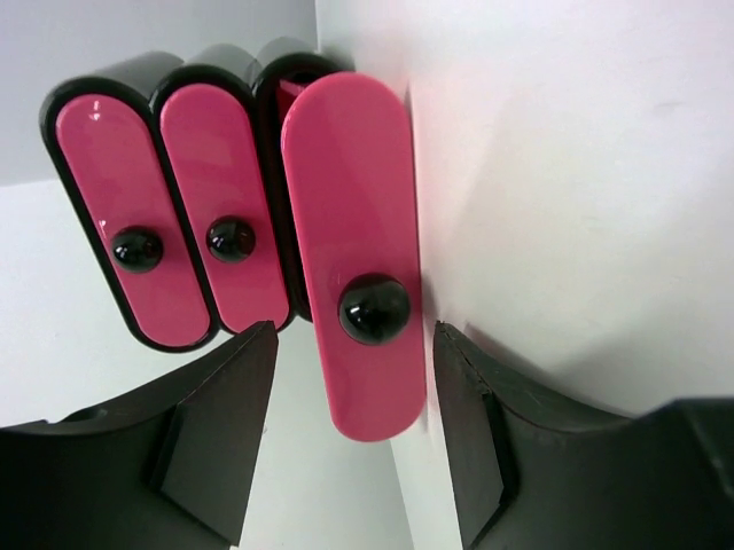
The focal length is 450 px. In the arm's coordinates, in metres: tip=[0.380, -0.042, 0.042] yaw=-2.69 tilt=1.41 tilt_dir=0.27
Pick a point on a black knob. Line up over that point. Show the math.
Black knob: at (375, 303)
Where the gripper would land: (457, 317)
Offset right in the picture ~ -0.026 m
Offset up in the picture ~ -0.013 m (measured in the arm's xy plane; from this camera angle, the point appears above the landing spot)
Picture right, in the arm's axes = (cos(yaw), sin(yaw)) = (cos(-2.69), sin(-2.69)) = (-0.900, -0.436)
Picture up, in the arm's axes = (-sin(yaw), cos(yaw)) = (0.436, -0.900)
Move = offset right * picture right + offset up * picture up = -0.026 * (-0.900, -0.436) + (-0.013) * (0.436, -0.900) = (0.018, 0.023) m
New position = tip + move = (0.380, -0.042) + (0.018, 0.023) = (0.398, -0.019) m
Length of the move = sqrt(0.018**2 + 0.023**2) = 0.029 m
Lined up before the move (within 0.02 m)? 0.029 >= 0.02, so no
